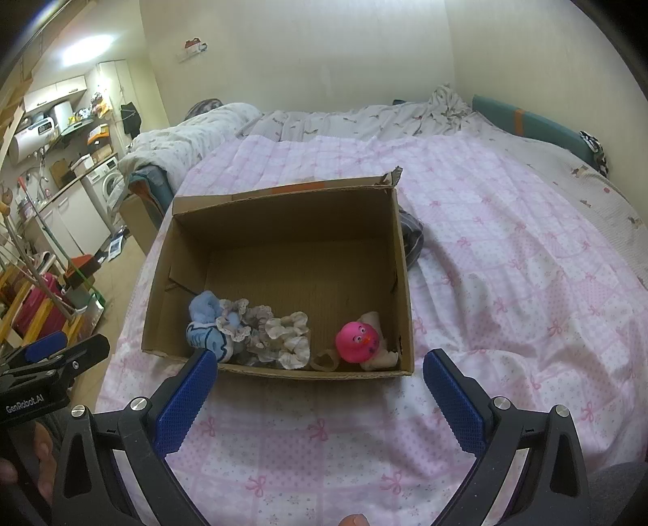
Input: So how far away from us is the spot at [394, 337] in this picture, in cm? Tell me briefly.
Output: Looking through the camera, the spot at [394, 337] is about 26.6 cm away.
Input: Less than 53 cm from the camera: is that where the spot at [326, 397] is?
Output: Yes.
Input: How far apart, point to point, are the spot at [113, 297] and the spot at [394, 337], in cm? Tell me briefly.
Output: The spot at [113, 297] and the spot at [394, 337] are 180.5 cm apart.
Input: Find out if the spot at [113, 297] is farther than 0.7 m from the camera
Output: Yes.
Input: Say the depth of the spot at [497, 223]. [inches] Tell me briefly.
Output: The camera sees the spot at [497, 223] at a depth of 14.6 in.
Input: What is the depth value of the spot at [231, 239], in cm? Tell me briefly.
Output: Relative to the camera, the spot at [231, 239] sits at a depth of 34.0 cm.
